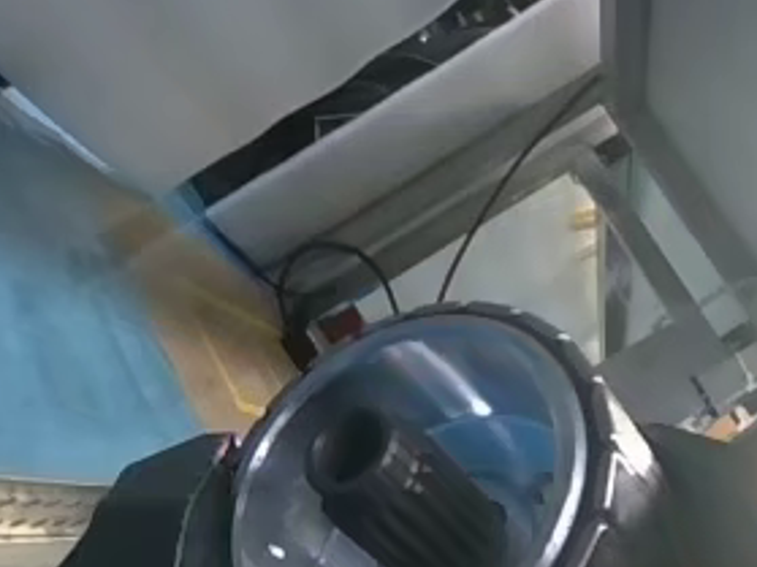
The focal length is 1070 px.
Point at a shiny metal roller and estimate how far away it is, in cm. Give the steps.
Location: (427, 524)
Opposite edges: (234, 549), (666, 549)
Apparent span = 666 - 234 = 432 px
Physical span ≈ 3.3 cm
Depth = focal length · physical span / apparent span = 1070 · 3.3 / 432 = 8.2 cm
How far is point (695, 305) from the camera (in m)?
1.061
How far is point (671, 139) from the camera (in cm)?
97.4
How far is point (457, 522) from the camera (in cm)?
8.1
